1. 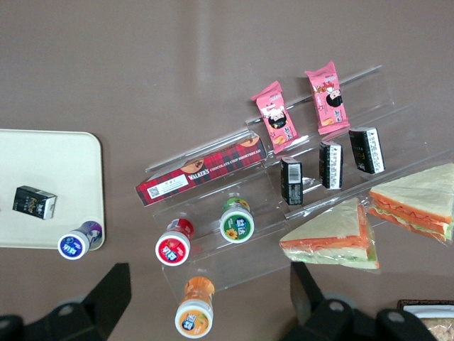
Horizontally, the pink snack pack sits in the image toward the right.
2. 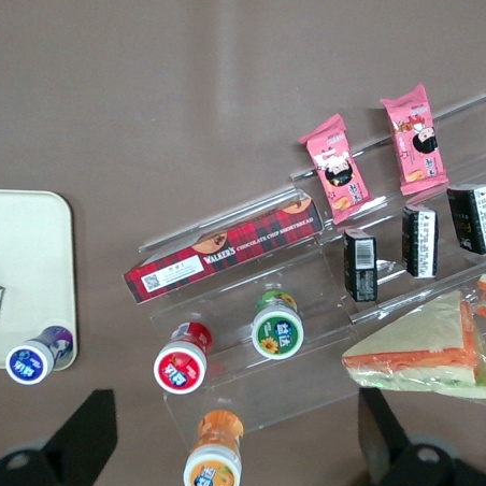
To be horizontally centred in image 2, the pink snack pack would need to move left.
